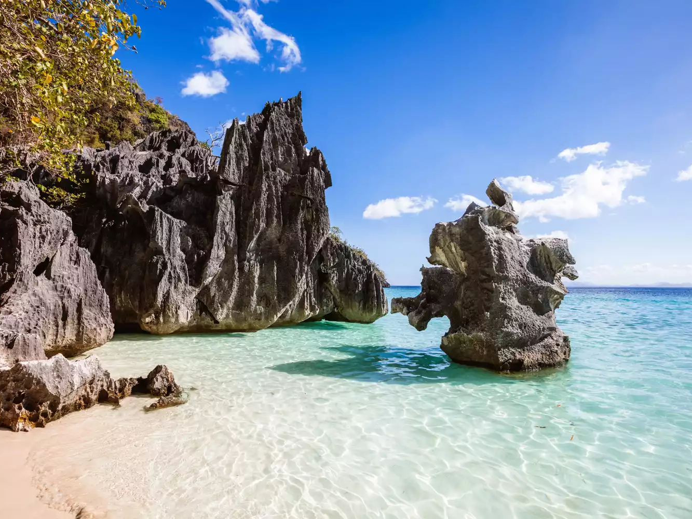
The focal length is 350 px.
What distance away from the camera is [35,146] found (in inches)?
222

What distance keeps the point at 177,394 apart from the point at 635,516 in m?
5.86

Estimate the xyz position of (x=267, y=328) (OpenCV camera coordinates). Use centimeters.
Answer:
(-322, 288, 1470)

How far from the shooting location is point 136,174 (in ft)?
39.2

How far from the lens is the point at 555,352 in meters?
7.47

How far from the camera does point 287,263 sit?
1394 centimetres

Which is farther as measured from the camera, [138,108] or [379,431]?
[138,108]

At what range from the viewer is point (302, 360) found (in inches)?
338

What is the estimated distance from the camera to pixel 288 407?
5.34 m

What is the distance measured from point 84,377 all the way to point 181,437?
2004mm

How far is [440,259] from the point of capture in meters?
9.19

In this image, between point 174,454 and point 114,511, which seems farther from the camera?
point 174,454

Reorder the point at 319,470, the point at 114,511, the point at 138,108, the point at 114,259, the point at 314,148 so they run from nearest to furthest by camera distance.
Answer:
1. the point at 114,511
2. the point at 319,470
3. the point at 138,108
4. the point at 114,259
5. the point at 314,148

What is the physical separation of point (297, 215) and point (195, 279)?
14.6ft

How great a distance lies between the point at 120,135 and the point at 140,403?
60.4ft

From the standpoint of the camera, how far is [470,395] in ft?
19.2

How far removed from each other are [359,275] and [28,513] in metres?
14.5

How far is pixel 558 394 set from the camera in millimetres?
5831

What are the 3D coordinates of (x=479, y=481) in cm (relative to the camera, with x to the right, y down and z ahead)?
(133, 220, 343)

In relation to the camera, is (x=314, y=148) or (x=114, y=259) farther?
(x=314, y=148)

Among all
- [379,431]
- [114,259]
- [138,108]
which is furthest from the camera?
[114,259]

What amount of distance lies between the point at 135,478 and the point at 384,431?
275 cm

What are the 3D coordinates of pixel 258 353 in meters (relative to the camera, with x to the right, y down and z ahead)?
(-2.29, 2.48, 9.34)
